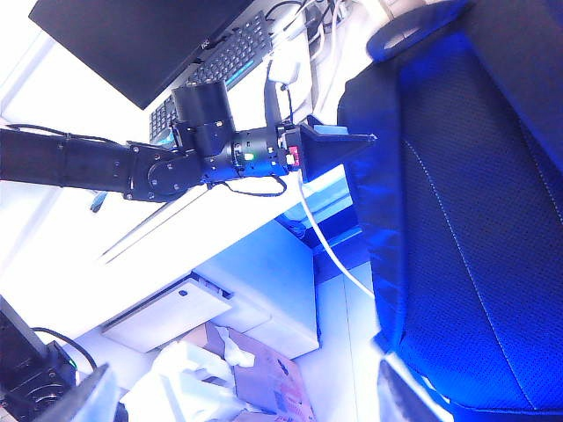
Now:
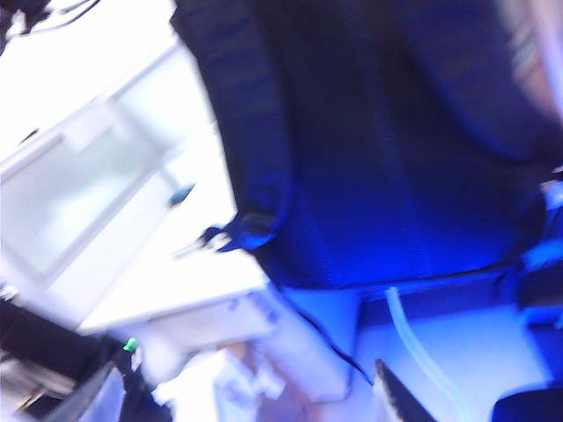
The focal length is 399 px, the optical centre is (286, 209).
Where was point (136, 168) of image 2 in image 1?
hidden
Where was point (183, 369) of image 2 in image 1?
[153, 364]
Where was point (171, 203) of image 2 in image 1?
[92, 208]
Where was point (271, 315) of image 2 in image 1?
[224, 292]
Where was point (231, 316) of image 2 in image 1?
[184, 302]
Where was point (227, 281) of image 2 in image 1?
[161, 267]
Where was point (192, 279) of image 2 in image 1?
[127, 275]
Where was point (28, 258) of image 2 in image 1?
out of view
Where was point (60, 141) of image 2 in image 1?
out of view
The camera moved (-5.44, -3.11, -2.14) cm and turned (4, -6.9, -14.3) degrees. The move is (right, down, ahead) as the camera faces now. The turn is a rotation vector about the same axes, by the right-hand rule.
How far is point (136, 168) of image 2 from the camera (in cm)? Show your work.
In image 1: hidden, so can't triangulate
Estimated depth ≈ 139.8 cm
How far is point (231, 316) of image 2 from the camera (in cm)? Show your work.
In image 1: (184, 302)
Lens distortion: small
Without the rotation = (184, 302) rotated by (-4, 6.9, 14.3) degrees = (209, 307)
Shift in x = 209 − 231 = -22 px
Pixels from centre = 209 − 286 = -77 px
Depth = (focal length × move right − pixels from centre × move ahead) ÷ shift = (399 × (-5.44) − (-77) × (-2.14)) ÷ (-22) = (-2170.56 − 164.78) ÷ (-22) = -2335.34 ÷ (-22) = 106.2 cm
